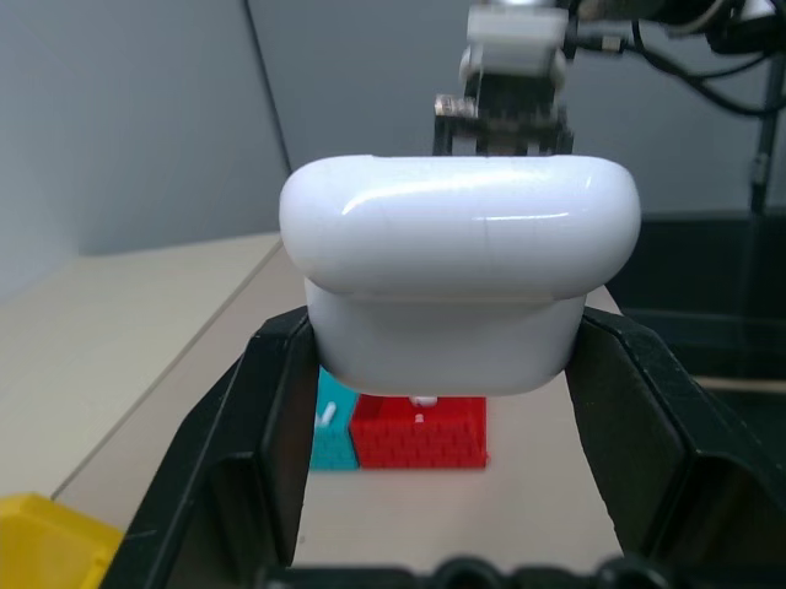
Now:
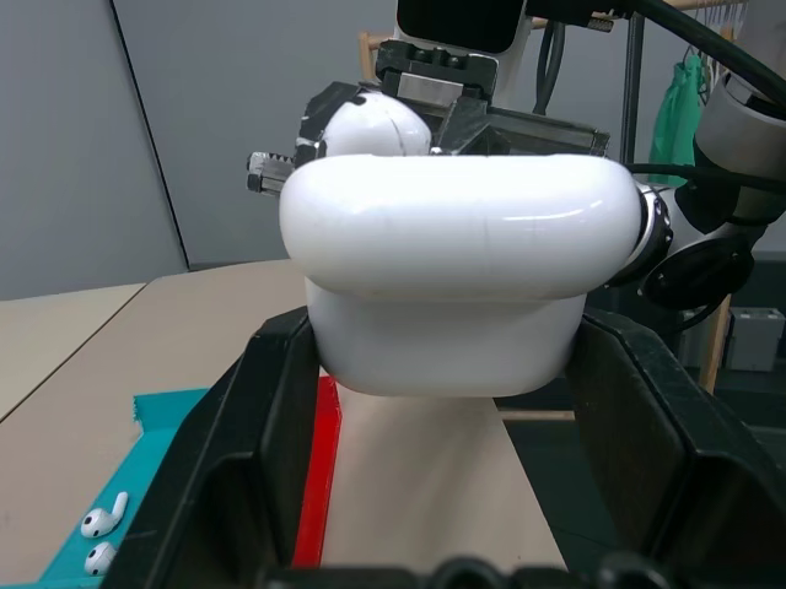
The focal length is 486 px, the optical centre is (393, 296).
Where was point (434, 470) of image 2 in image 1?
hidden
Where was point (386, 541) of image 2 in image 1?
[569, 424]
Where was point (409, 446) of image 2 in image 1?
hidden
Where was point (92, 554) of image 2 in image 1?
hidden
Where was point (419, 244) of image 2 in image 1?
moved
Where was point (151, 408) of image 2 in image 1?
hidden
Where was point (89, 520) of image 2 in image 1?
hidden
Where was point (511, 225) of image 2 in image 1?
moved
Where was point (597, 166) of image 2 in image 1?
on the gripper
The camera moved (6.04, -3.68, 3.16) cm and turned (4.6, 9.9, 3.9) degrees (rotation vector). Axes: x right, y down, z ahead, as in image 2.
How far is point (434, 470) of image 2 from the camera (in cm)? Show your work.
Match in image 1: hidden, so can't triangulate
Depth ≈ 28.8 cm
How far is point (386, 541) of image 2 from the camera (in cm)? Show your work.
Match in image 1: (569, 424)
Lens distortion: small
Without the rotation = (569, 424) rotated by (-4.6, -9.9, -3.9) degrees = (491, 450)
Parallax in x = 491 - 386 = 105 px
Pixels from centre = 491 - 393 = 98 px
Depth = (focal length · move right - pixels from centre · move ahead) / parallax = (486 · 6.04 - 98 · 3.16) / 105 = (2935.44 - 309.68) / 105 = 2625.76 / 105 = 25.0 cm
